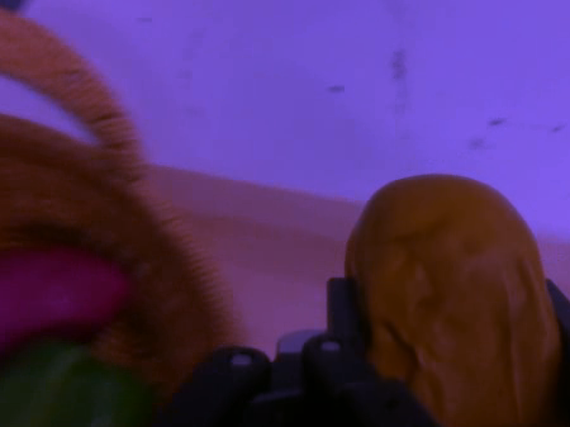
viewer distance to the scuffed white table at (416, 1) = 40.5 cm.
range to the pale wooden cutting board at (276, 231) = 36.5 cm.
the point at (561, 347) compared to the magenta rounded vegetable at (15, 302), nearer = The point at (561, 347).
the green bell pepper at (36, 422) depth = 27.2 cm.
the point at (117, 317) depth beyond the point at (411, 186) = 16.5 cm.
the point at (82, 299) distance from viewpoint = 31.8 cm.
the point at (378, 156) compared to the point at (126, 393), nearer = The point at (126, 393).
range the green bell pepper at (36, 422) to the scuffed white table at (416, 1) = 27.6 cm.
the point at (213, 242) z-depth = 36.5 cm.
